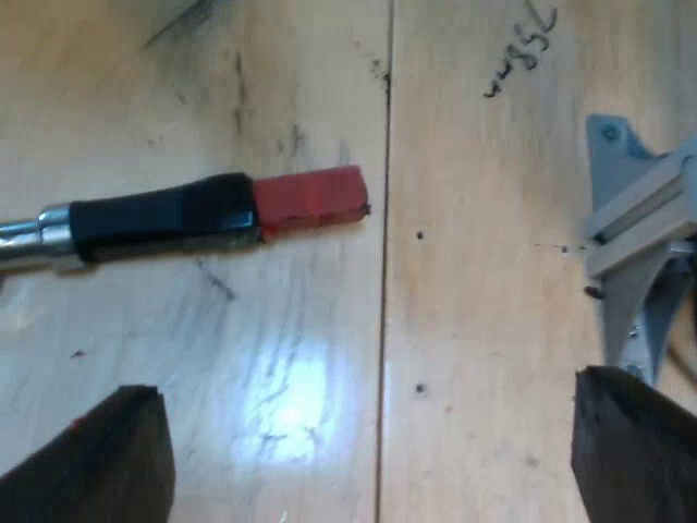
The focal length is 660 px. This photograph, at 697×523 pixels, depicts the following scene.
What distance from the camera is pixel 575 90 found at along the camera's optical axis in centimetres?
33.9

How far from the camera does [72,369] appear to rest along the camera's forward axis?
0.862ft

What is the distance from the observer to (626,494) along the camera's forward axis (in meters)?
0.10

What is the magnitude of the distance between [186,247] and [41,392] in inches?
3.09

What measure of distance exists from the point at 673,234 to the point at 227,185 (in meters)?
0.18

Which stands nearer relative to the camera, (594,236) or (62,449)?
(62,449)

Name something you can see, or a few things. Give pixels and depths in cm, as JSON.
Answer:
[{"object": "wooden table", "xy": [490, 327], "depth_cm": 29.4}]

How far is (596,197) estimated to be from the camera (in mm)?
321

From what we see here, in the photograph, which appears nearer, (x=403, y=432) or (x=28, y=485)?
(x=28, y=485)

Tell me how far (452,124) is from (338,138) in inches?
2.26

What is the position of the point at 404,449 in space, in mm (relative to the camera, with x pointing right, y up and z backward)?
(20, -71, -273)

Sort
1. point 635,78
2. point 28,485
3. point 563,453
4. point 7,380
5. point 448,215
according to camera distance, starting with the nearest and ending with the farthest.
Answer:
point 28,485 < point 7,380 < point 563,453 < point 448,215 < point 635,78

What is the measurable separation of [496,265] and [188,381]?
14.5cm

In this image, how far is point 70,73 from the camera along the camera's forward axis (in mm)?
299

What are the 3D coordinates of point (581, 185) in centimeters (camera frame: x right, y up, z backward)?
(10.9, 4.5, -32.3)

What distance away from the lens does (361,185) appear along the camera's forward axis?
27.7 centimetres

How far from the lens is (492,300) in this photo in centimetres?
29.8

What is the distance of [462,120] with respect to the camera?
1.062ft
